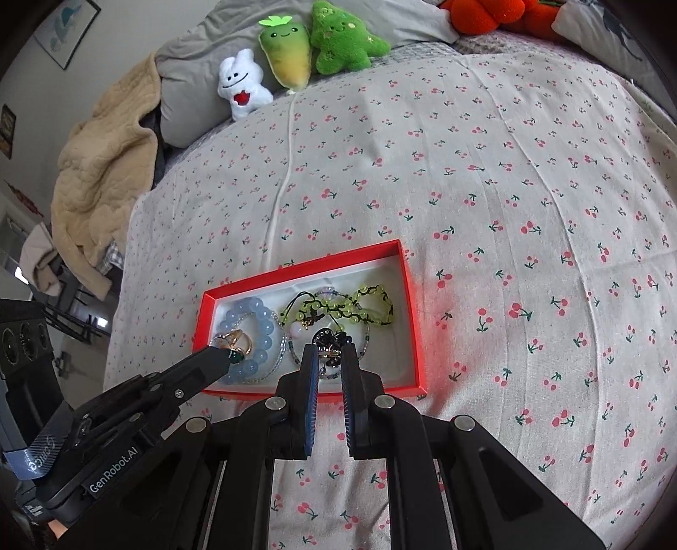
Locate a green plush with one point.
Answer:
(342, 42)

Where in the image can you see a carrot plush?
[287, 55]

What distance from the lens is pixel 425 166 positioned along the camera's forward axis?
9.38 inches

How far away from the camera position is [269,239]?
0.29 meters

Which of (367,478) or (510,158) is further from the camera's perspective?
(510,158)

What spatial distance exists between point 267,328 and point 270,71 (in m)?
0.61

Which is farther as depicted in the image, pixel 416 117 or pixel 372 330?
pixel 416 117

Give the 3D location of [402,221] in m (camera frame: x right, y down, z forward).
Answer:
(0.065, -0.058, 0.226)

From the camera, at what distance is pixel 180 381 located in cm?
11.7

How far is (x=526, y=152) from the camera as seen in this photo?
19.5 centimetres

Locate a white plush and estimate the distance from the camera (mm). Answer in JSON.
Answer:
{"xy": [240, 91], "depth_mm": 461}

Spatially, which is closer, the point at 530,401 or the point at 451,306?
the point at 530,401

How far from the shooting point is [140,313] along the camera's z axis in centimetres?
38.1

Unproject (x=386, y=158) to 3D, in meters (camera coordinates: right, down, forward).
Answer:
(0.062, -0.144, 0.264)

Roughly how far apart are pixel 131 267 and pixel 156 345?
39.6 cm

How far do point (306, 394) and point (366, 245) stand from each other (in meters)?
0.17

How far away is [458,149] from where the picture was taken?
0.23m

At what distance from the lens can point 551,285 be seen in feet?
0.47

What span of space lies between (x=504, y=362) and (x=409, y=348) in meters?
0.07

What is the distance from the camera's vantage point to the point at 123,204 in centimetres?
68.4
